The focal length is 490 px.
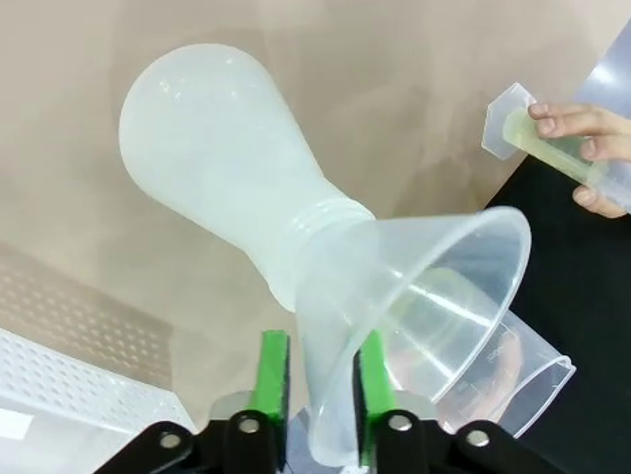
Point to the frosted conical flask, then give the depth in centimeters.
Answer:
(206, 164), 21.5 centimeters

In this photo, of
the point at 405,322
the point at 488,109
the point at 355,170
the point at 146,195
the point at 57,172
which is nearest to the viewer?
the point at 405,322

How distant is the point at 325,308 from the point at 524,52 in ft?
1.281

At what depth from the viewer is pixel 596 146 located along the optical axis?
0.994 feet

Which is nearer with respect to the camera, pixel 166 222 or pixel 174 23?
pixel 174 23

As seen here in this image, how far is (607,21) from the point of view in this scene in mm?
465

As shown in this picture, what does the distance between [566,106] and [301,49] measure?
201mm

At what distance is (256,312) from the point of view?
41.6 centimetres

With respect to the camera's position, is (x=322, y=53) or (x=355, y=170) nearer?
(x=322, y=53)

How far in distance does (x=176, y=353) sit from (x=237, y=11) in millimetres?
269

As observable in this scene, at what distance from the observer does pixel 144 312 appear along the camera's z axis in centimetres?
35.7

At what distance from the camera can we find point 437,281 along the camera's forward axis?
177mm

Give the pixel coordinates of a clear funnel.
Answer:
[437, 293]

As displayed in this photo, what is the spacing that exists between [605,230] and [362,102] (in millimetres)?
284

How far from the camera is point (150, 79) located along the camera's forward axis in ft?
0.876

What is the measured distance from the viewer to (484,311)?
0.172 m

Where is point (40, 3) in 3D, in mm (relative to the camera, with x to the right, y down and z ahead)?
(-148, -126, 217)

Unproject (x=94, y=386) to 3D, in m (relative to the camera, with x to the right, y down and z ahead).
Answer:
(-0.162, 0.110, 0.328)

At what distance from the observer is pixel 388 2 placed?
326 millimetres
